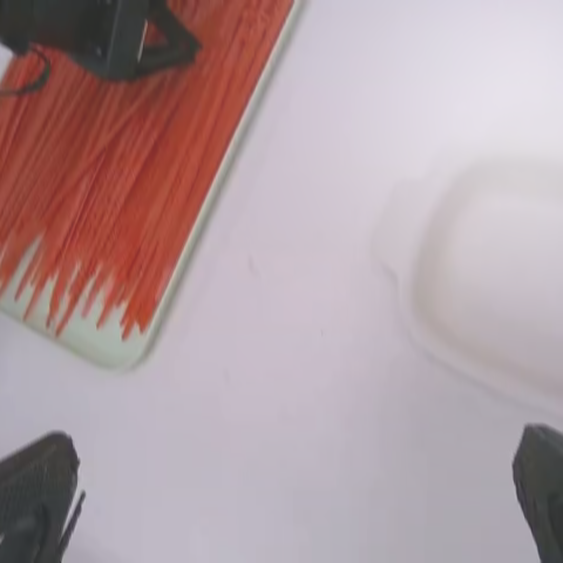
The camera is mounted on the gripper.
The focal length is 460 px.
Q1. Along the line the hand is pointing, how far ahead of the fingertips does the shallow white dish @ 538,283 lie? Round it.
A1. The shallow white dish @ 538,283 is 20 cm ahead.

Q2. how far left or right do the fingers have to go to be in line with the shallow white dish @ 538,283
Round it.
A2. About 16 cm to the right.

